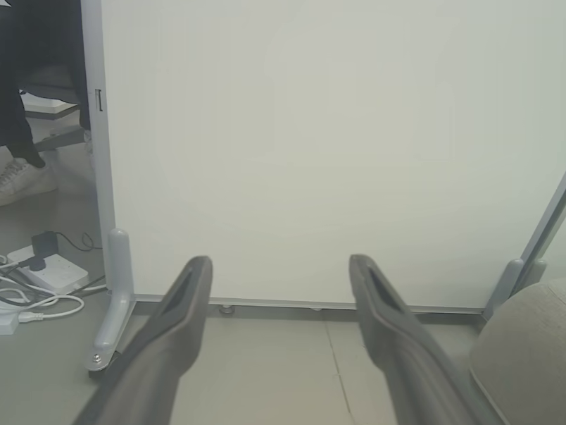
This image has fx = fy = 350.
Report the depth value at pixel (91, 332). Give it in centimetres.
From the viewpoint of this photo, pixel (91, 332) is 74.8 centimetres away.
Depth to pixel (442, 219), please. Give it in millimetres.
From the lens, pixel (442, 219) is about 776 millimetres away.
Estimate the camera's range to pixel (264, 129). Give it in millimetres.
The z-distance from the camera to pixel (264, 129) is 644 millimetres.
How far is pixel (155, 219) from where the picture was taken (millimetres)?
Pixel (155, 219) appears at a camera distance of 695 millimetres.
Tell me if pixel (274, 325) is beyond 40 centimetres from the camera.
Yes
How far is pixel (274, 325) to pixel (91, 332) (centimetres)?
A string stretched from pixel (274, 325) to pixel (91, 332) would measure 42.3 centimetres.
